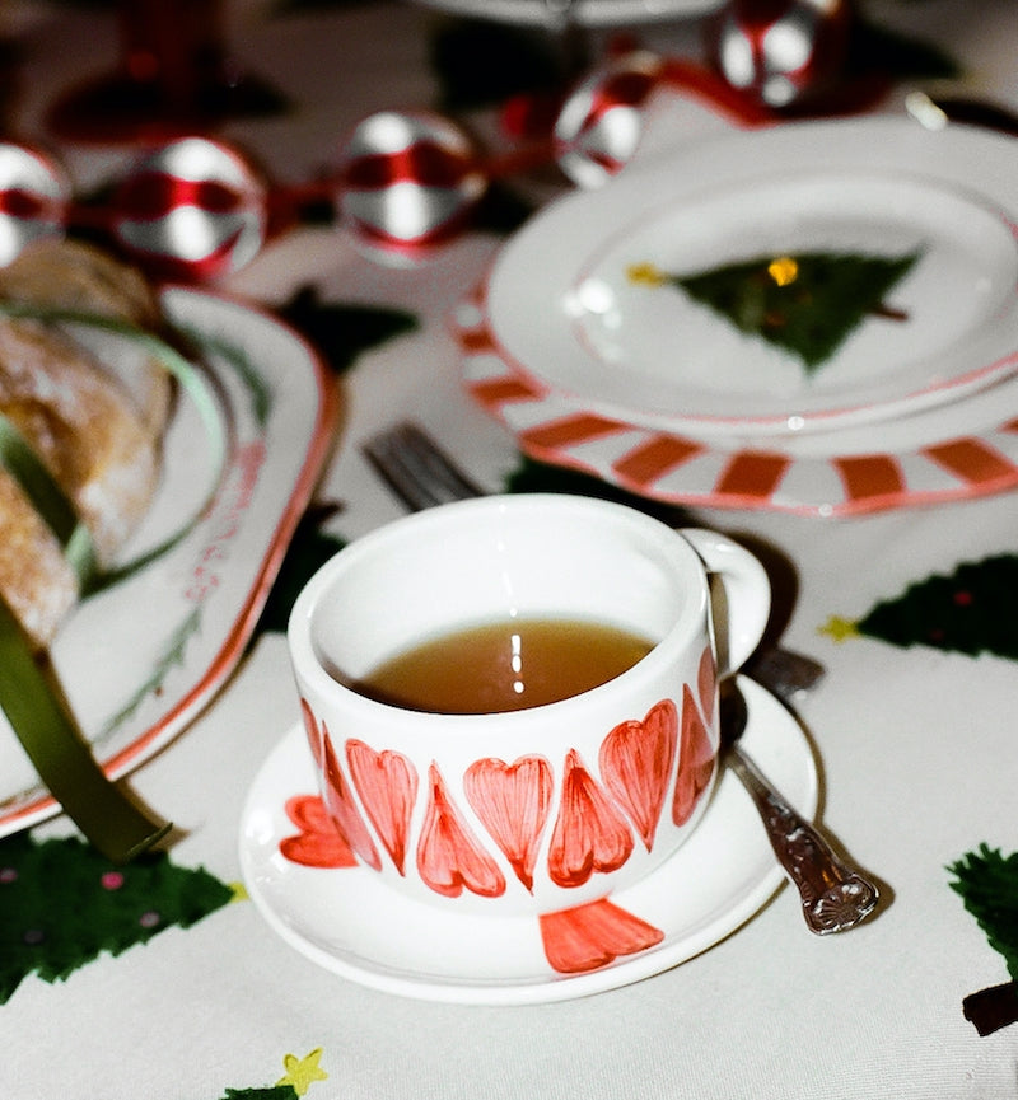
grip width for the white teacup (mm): 104
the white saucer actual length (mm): 141
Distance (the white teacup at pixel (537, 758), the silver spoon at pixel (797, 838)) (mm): 73
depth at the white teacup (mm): 471
